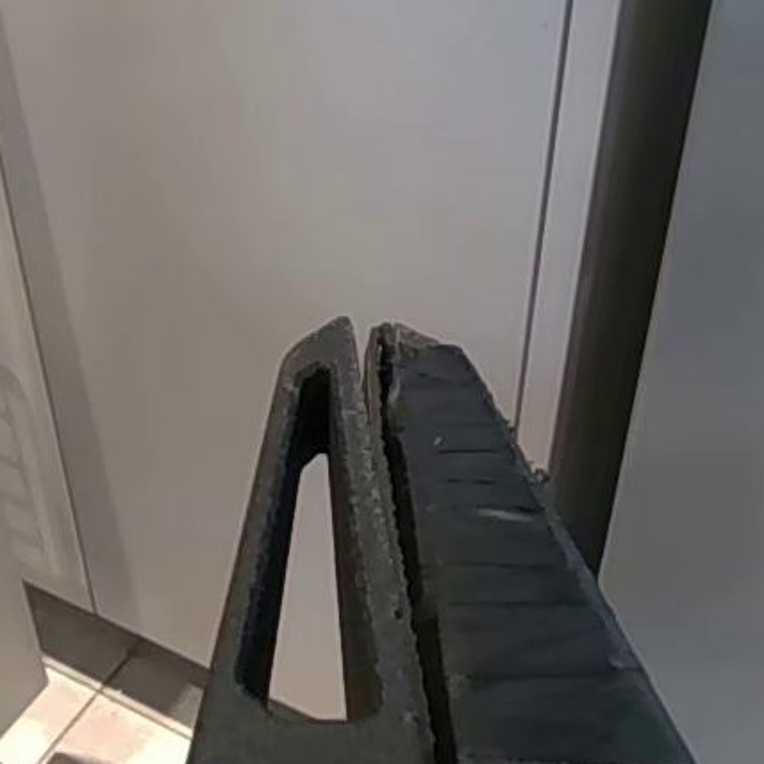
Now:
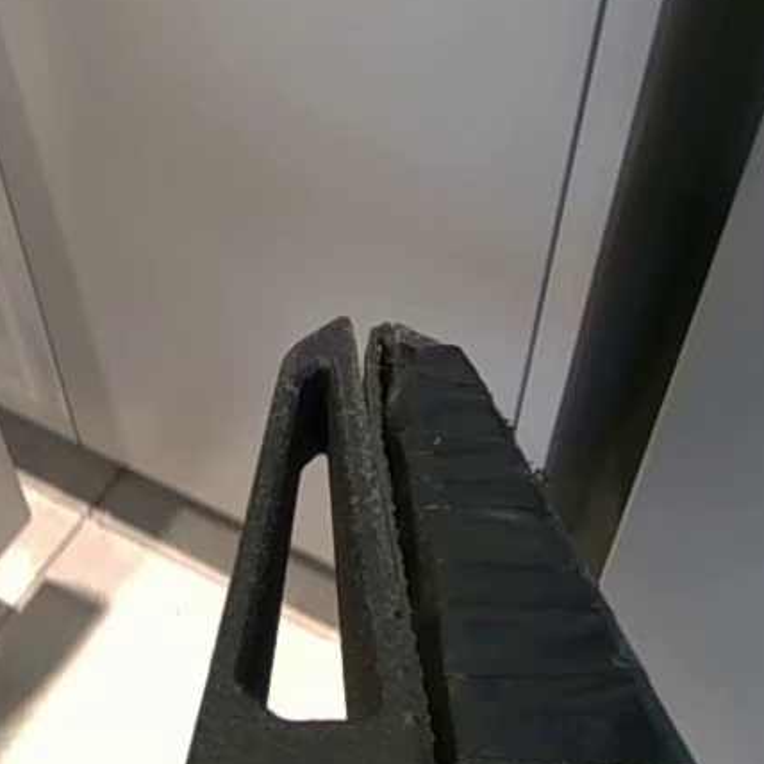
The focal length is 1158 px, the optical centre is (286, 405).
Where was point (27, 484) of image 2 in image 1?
[45, 660]
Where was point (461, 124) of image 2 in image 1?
[437, 285]
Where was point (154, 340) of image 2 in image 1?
[171, 503]
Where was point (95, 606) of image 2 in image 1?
out of view
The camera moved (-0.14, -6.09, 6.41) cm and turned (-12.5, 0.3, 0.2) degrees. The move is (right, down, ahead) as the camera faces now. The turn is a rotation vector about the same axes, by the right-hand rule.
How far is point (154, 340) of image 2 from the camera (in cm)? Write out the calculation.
Same point in image 1: (171, 503)
Lens distortion: small
Without the rotation = (171, 503) rotated by (12.5, -0.3, -0.2) degrees = (164, 250)
Parallax in y = 250 - 340 = -90 px
Pixels from centre = 250 - 405 = -155 px
Depth = (focal length · move down - pixels from centre · move ahead) / parallax = (1158 · (-6.09) - (-155) · 6.41) / (-90) = (-7052.22 - (-993.55)) / (-90) = -6058.67 / (-90) = 67.3 cm
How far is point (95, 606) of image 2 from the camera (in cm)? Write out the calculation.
Same point in image 1: out of view, so can't triangulate
Estimated depth ≈ 86.5 cm
